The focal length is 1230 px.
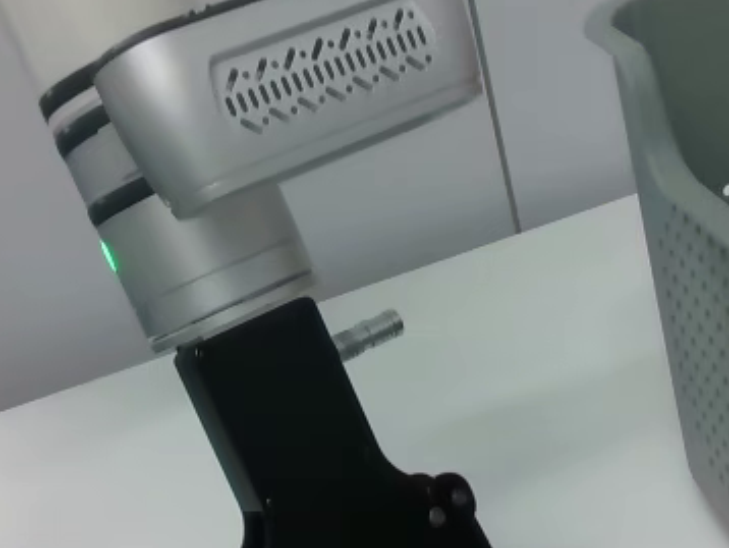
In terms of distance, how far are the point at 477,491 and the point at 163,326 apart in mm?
217

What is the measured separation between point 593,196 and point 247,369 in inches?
18.93

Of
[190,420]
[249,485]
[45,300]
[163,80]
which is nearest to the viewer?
[163,80]

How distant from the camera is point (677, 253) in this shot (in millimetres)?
407

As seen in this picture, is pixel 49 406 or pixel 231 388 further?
pixel 49 406

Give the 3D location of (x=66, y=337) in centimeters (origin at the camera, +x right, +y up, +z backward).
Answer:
(-18.6, -3.9, -76.7)

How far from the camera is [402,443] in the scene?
1.896ft

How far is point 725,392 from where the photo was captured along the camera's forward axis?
39.4cm

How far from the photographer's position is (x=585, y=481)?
0.514 metres

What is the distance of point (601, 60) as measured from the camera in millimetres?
758

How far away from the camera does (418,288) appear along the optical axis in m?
0.727

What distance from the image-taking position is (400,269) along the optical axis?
78.6 centimetres

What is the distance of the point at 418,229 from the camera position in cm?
77.9

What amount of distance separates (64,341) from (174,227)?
1.465 feet

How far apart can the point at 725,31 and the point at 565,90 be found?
297 millimetres

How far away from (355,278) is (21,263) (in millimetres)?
205

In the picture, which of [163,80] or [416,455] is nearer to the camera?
[163,80]

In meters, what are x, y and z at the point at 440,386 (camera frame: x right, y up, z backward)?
(0.038, -0.056, -0.616)

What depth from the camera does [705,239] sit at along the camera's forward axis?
0.372 m

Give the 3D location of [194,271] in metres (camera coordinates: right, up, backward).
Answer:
(-0.048, 0.001, -0.348)

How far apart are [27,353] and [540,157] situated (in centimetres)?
34.2

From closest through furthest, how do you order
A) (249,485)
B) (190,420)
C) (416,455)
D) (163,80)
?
(163,80) < (249,485) < (416,455) < (190,420)

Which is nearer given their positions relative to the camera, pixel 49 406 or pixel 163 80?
pixel 163 80
